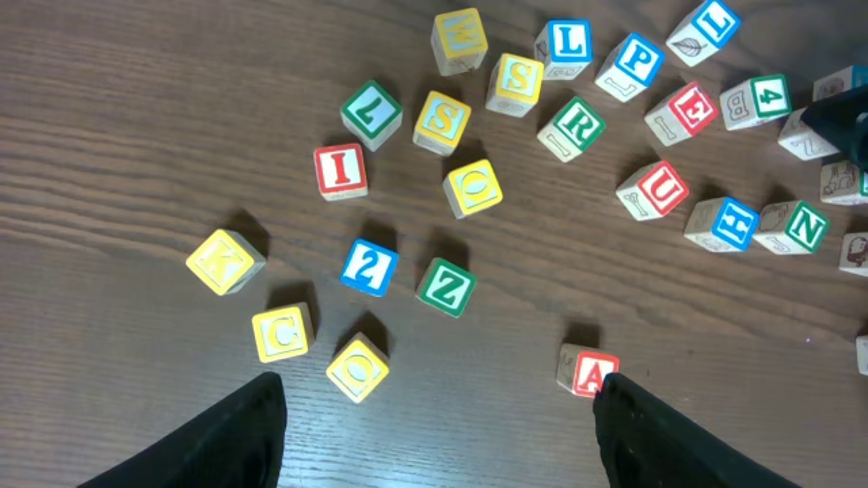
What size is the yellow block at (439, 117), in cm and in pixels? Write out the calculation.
Physical size: about 3.0 cm
Opposite edges: (422, 110), (464, 128)
Size in pixels = sqrt((464 - 422)^2 + (128 - 110)^2) = 46 px
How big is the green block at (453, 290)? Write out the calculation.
Physical size: about 3.2 cm
Opposite edges: (425, 276), (469, 298)
Size in pixels = sqrt((469 - 425)^2 + (298 - 276)^2) = 49 px
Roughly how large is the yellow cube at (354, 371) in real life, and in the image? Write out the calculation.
Physical size: about 3.3 cm
Opposite edges: (339, 388), (376, 349)
Size in pixels = sqrt((376 - 339)^2 + (388 - 349)^2) = 54 px
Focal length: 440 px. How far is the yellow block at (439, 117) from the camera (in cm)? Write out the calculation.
Depth = focal length * physical size / size in pixels = 440 * 3.0 / 46 = 28.7 cm
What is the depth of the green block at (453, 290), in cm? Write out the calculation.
Depth = focal length * physical size / size in pixels = 440 * 3.2 / 49 = 28.7 cm
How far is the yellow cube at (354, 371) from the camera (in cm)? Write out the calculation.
Depth = focal length * physical size / size in pixels = 440 * 3.3 / 54 = 26.9 cm
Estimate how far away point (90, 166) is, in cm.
29.0
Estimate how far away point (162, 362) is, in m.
0.290
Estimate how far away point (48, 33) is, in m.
0.291
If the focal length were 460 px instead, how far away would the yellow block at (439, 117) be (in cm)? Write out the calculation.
Depth = focal length * physical size / size in pixels = 460 * 3.0 / 46 = 30.0 cm
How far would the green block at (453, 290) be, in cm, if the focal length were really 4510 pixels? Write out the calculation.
Depth = focal length * physical size / size in pixels = 4510 * 3.2 / 49 = 294.5 cm
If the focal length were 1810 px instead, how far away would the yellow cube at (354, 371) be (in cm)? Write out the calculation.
Depth = focal length * physical size / size in pixels = 1810 * 3.3 / 54 = 110.6 cm
